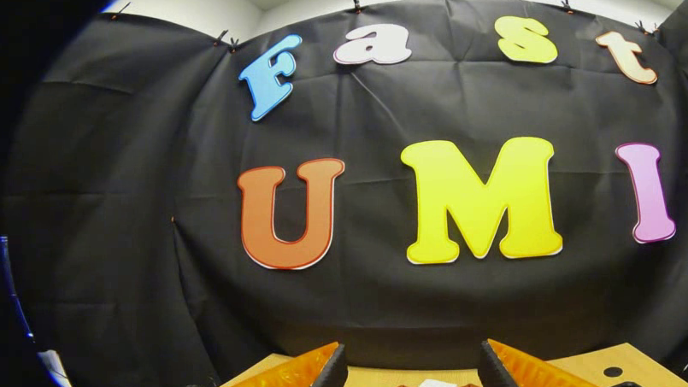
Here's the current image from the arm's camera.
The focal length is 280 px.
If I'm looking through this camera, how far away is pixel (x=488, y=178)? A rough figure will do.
~52cm
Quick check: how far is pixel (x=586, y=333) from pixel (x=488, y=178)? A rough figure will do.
~51cm
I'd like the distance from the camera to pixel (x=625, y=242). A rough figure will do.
~35cm
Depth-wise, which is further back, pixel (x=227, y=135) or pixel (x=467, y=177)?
pixel (x=227, y=135)
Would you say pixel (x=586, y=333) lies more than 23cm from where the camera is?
yes
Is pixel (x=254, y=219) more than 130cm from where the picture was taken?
no
